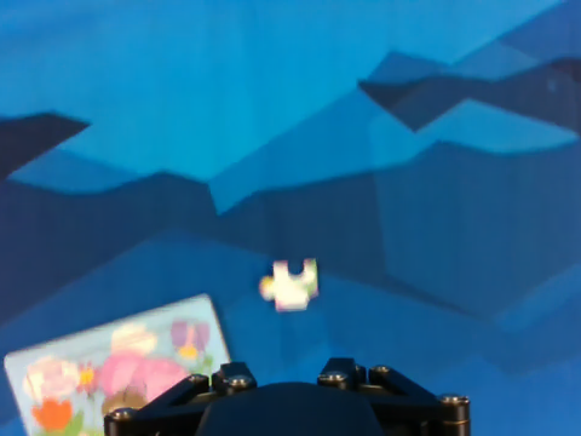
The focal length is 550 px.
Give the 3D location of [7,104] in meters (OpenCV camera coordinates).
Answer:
(-0.191, -0.077, 0.374)

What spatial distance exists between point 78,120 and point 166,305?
0.460ft

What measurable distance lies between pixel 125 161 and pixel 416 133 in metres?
0.202

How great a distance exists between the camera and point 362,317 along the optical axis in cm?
38.6

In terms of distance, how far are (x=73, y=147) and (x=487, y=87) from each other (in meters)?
0.286

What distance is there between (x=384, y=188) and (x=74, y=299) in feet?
0.753

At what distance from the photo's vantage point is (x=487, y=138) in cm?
37.9

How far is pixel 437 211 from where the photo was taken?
38.2cm

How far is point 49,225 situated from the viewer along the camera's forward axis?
1.243 feet

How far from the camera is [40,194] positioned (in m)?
0.377

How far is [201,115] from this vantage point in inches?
14.78

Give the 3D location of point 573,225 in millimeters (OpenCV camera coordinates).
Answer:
(197, 6, 382)

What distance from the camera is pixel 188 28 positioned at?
37.2 cm

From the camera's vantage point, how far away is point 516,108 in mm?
378

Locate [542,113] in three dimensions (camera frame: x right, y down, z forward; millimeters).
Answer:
(174, -72, 378)

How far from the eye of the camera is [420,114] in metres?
0.378

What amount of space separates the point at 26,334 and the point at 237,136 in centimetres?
20.2

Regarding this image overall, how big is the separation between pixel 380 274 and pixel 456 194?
0.252 ft
